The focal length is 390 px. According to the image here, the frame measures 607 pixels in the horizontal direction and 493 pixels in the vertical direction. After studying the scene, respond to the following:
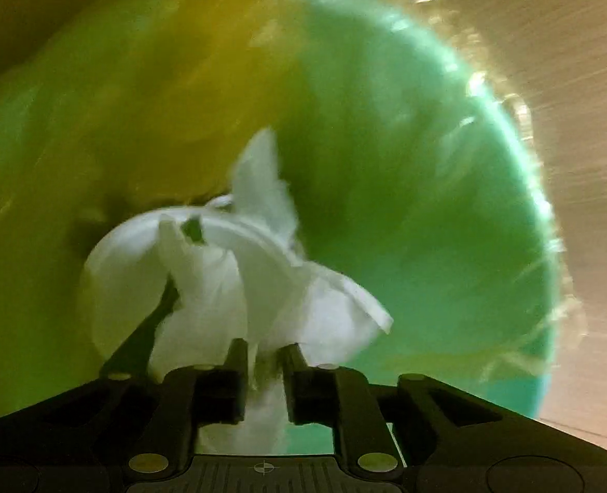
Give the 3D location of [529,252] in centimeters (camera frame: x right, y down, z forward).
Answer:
(13.6, 0.3, 20.4)

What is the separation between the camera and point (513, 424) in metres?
0.066

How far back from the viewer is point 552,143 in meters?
0.197

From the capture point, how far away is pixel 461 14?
17.9cm

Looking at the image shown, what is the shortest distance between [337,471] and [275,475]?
1.1 centimetres

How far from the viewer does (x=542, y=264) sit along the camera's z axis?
20.3 centimetres

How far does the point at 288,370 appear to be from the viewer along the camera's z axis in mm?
114

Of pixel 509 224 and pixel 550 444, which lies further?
pixel 509 224

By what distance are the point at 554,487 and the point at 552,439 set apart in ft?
0.047

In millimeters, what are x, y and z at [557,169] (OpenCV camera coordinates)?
(163, -49, 204)

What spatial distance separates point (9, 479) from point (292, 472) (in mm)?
49

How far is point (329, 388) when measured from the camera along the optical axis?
0.100m

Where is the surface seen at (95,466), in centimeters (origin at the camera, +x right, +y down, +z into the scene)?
(-3.4, 3.8, 5.1)

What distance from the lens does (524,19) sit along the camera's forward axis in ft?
0.520

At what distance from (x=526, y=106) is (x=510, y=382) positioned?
0.163 m

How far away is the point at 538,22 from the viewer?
0.502ft

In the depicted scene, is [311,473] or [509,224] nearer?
[311,473]

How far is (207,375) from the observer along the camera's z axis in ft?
0.314

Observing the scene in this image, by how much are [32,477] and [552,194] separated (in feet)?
0.927

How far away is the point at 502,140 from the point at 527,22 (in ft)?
0.232
